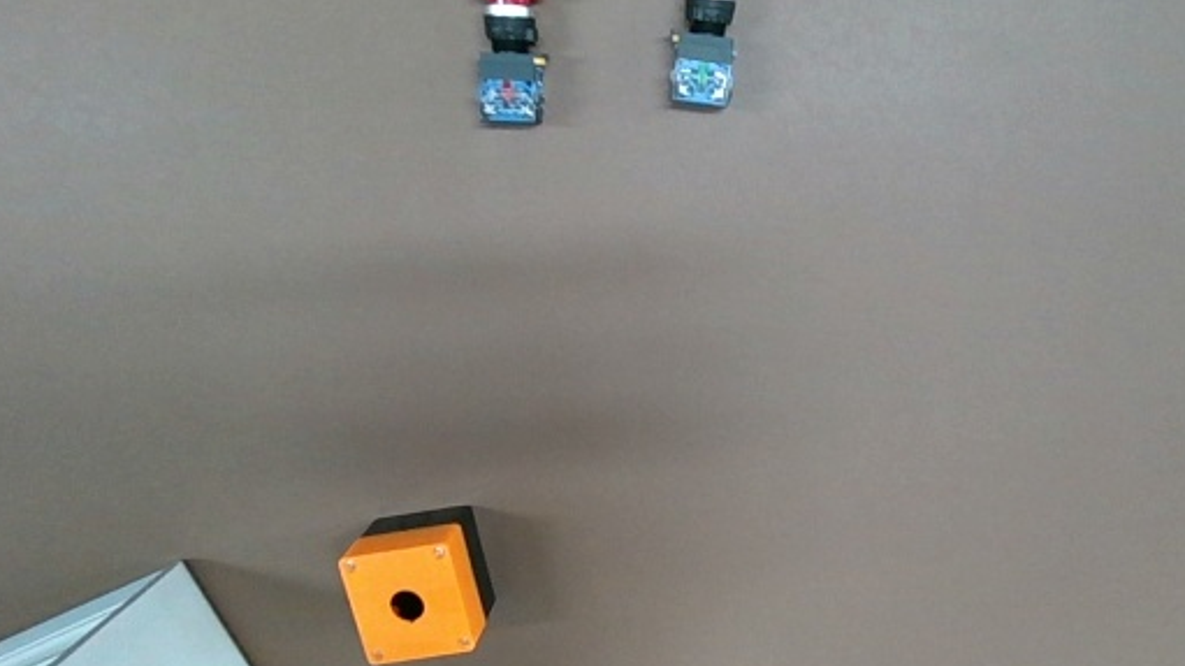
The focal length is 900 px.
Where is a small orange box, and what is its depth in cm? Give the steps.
Position in the image: (416, 576)
Edge pixels: (349, 598), (489, 575)
Size in the image = √((489 - 349)² + (598 - 575)²) = 142 px
True size ≈ 8.9 cm
Distance from the camera = focal length × true size / size in the image = 900 × 8.9 / 142 = 56.4 cm
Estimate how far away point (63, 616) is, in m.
0.612
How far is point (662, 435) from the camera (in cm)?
60.9
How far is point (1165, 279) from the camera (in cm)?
58.3
